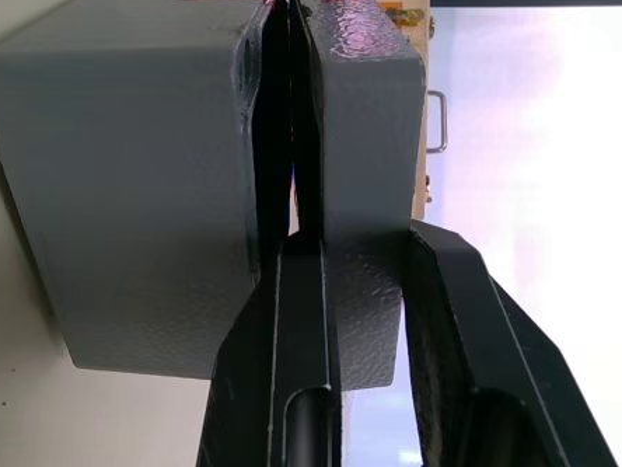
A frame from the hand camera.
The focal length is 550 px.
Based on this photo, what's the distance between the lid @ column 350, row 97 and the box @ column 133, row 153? approx 34 millimetres
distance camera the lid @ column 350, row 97 The lid @ column 350, row 97 sits about 79 millimetres away.
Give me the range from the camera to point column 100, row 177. Roughly 85 millimetres.
